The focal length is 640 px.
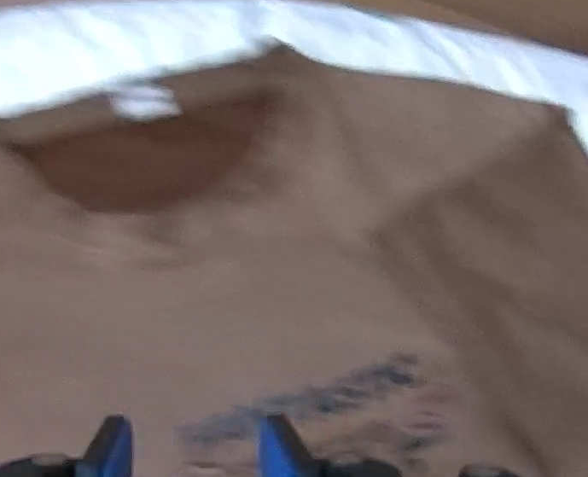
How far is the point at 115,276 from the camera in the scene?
0.296 metres

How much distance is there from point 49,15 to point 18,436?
10.37 inches

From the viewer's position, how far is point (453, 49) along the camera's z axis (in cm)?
42.8

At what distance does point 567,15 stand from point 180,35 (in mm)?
310

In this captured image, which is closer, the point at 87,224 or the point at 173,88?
the point at 87,224

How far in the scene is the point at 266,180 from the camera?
1.098 ft

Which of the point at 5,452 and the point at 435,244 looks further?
the point at 435,244

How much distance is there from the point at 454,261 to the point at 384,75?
0.129m

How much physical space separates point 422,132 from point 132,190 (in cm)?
17.3

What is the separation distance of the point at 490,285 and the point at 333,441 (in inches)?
4.84

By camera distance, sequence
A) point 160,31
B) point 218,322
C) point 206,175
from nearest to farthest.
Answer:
point 218,322 → point 206,175 → point 160,31

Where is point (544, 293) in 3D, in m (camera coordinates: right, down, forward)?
(0.144, 0.028, 0.342)

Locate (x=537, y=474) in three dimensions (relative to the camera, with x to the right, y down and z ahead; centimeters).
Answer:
(12.9, 11.7, 29.5)

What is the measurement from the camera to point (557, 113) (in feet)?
1.345

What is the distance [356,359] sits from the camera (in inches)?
11.90

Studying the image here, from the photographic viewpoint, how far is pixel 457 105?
0.390 meters

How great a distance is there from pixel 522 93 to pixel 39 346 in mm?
352

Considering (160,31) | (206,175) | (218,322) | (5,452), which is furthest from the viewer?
(160,31)

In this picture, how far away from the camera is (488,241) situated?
0.347 meters

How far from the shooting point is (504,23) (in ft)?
1.571

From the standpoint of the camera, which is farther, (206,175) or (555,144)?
(555,144)

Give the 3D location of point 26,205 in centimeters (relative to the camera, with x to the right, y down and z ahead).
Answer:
(-13.5, -1.8, 30.2)

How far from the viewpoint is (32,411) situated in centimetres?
26.0
